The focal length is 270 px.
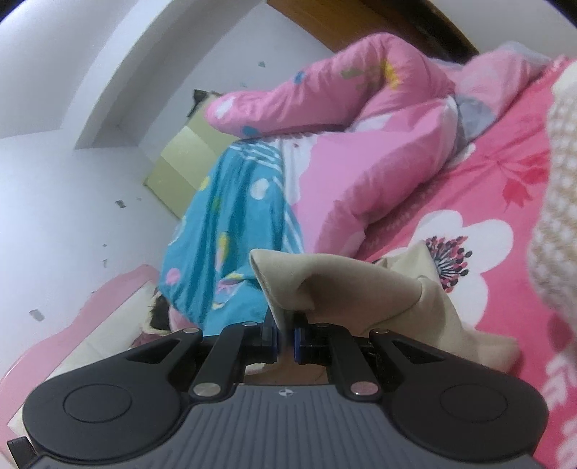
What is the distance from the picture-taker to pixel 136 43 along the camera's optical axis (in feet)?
4.871

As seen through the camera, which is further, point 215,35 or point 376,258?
point 215,35

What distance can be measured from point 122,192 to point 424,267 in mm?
2384

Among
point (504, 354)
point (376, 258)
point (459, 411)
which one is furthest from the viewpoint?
point (376, 258)

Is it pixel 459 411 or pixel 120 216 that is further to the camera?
pixel 120 216

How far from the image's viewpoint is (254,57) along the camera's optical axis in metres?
2.105

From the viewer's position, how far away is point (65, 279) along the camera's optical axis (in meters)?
1.165

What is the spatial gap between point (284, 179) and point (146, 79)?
2.805 m

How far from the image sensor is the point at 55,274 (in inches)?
44.25

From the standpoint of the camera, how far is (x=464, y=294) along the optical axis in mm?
242

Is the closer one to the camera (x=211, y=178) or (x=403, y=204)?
(x=403, y=204)

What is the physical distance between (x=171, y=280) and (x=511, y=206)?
89.2 centimetres

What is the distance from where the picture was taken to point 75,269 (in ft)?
4.129

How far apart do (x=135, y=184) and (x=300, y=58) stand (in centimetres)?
193.1

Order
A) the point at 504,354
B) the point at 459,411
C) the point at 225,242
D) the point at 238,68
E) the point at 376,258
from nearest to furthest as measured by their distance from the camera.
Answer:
the point at 459,411 < the point at 504,354 < the point at 376,258 < the point at 225,242 < the point at 238,68

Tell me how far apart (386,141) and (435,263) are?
0.875 feet

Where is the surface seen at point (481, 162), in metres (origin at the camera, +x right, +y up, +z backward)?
(0.351, 0.154, -0.373)

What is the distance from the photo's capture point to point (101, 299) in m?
1.246

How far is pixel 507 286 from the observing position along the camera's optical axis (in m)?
0.193

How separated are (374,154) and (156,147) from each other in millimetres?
2815

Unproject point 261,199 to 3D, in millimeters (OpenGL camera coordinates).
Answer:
(-63, 125, -687)

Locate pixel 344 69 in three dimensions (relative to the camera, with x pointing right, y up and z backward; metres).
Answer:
(0.155, 0.471, -0.590)

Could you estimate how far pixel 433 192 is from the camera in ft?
1.481
